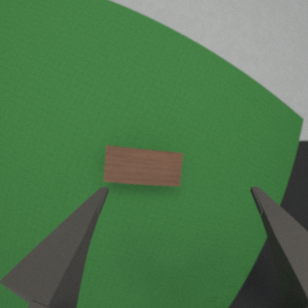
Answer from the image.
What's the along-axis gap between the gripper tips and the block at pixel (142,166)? 11.9 centimetres
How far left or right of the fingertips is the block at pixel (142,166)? Left 5.0 centimetres
